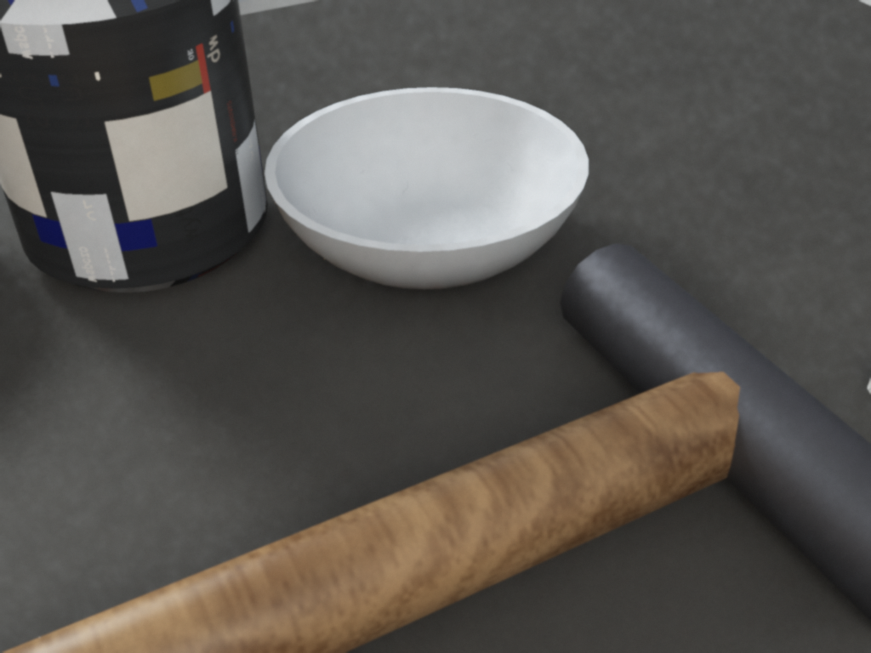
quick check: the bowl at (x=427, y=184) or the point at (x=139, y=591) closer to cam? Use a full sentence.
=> Measured from the camera, the closer of the bowl at (x=427, y=184) and the point at (x=139, y=591) is the point at (x=139, y=591).
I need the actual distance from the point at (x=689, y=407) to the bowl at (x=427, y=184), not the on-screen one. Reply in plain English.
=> Straight-line distance, the point at (x=689, y=407) to the bowl at (x=427, y=184): 0.141 m.
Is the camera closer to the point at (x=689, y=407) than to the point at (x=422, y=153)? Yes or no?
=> Yes.
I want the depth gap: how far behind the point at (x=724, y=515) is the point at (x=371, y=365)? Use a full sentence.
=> From the camera, the point at (x=371, y=365) is more distant than the point at (x=724, y=515) by 0.042 m.
